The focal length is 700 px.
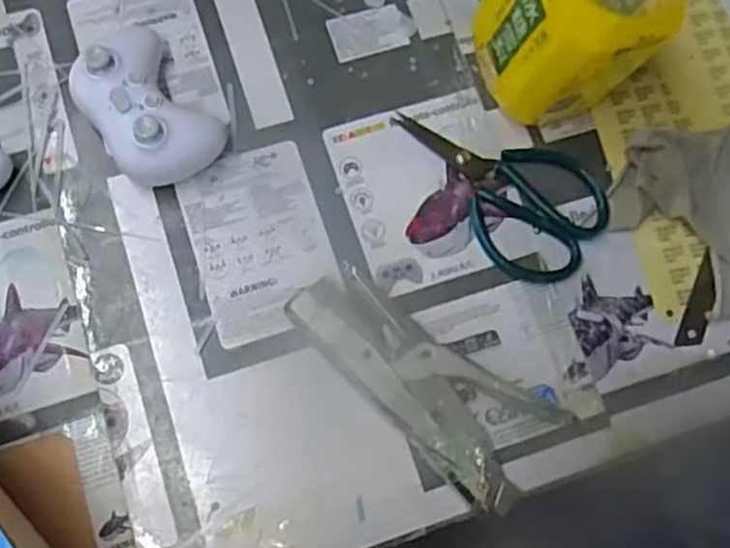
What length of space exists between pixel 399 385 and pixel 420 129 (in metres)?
0.188

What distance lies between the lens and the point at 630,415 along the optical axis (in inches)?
18.31

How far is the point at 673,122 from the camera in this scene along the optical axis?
0.522 m

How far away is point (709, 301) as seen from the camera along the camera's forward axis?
19.26 inches

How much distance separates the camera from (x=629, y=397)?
1.536 ft

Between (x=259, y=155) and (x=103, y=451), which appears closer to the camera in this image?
(x=103, y=451)

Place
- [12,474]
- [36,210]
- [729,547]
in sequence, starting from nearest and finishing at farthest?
[12,474] → [36,210] → [729,547]

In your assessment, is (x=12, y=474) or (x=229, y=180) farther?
(x=229, y=180)

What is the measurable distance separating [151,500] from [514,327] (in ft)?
0.842

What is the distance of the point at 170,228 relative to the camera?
46.8 cm

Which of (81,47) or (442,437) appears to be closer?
(442,437)

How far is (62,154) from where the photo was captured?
0.475 metres

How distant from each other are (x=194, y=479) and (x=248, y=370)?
0.245 ft

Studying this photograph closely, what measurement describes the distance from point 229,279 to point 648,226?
0.294m

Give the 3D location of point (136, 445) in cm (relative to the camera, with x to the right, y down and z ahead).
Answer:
(-14.4, 10.8, 43.2)

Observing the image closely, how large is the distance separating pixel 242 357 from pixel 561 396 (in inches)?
8.27

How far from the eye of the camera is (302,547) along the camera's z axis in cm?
42.4

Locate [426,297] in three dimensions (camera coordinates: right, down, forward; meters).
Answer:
(0.041, 0.016, 0.471)

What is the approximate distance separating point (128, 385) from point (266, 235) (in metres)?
0.134

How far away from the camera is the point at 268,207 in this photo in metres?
0.482

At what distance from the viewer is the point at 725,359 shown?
476 mm

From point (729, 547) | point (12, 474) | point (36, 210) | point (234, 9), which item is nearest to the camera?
point (12, 474)

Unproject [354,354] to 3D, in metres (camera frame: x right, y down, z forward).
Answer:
(-0.007, 0.049, 0.428)
